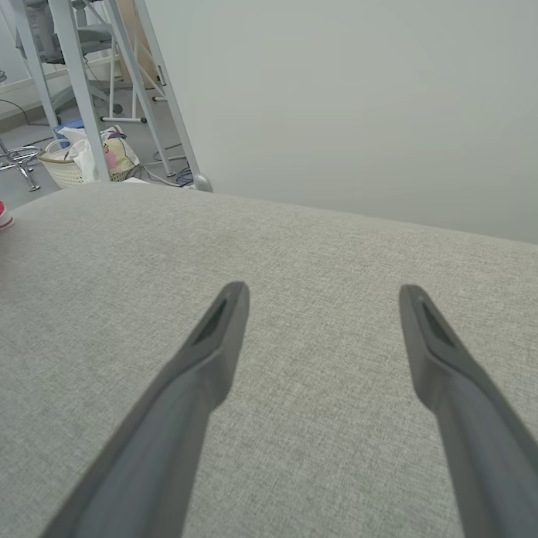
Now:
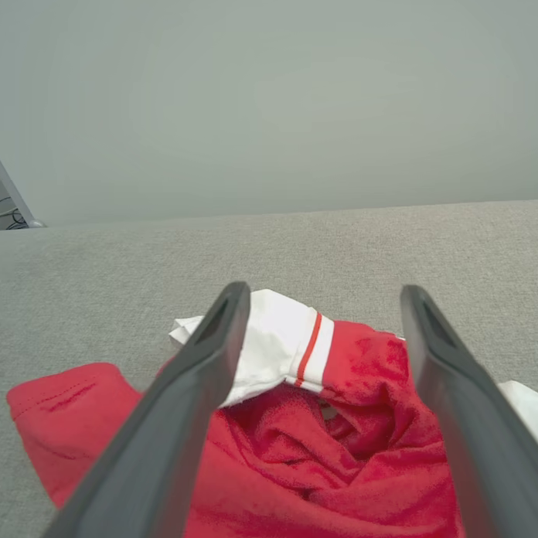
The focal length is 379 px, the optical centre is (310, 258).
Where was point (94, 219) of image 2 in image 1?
[255, 184]
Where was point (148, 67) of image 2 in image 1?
[356, 4]
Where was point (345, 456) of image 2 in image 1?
out of view
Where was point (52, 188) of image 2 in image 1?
[221, 143]
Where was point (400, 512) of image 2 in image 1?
out of view
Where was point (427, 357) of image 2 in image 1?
on the gripper
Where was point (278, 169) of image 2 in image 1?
[498, 165]
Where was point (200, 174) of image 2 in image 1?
[386, 154]
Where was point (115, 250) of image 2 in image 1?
[270, 253]
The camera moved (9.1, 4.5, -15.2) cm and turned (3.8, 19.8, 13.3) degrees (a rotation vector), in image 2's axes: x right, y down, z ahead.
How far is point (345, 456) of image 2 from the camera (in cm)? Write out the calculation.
In image 1: out of view, so can't triangulate
Depth by eye ≈ 19.2 cm
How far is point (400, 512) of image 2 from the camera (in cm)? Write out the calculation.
In image 1: out of view, so can't triangulate
Depth by eye ≈ 17.0 cm
